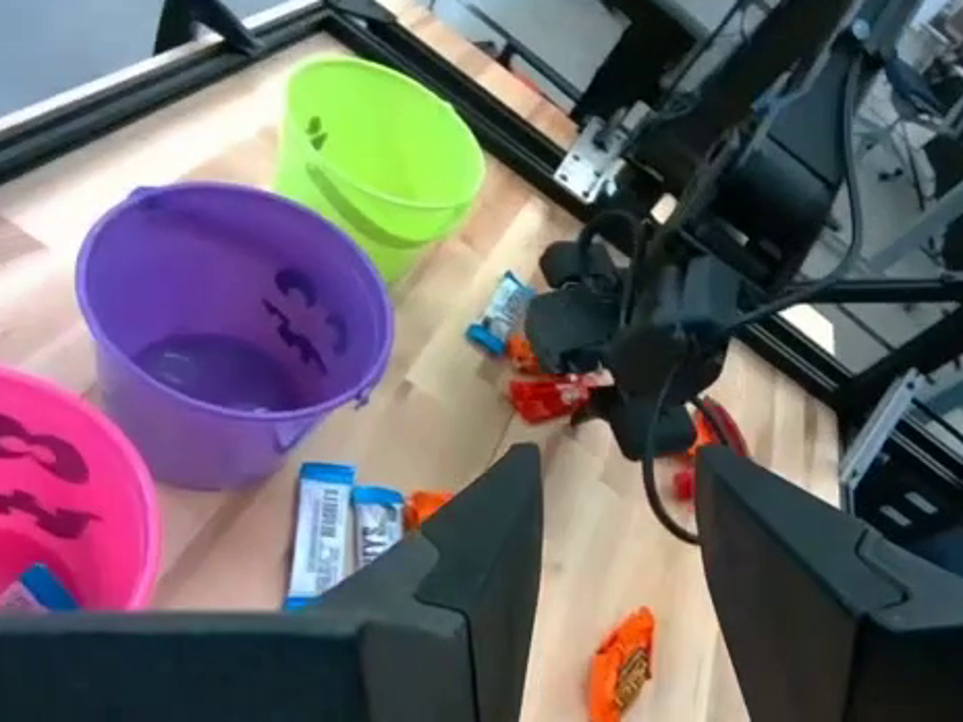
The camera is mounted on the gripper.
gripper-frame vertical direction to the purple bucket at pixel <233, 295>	down
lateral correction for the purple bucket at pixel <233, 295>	left
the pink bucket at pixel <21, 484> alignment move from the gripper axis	left 25 centimetres, down 10 centimetres
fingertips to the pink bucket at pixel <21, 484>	31 centimetres
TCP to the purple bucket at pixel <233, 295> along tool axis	30 centimetres
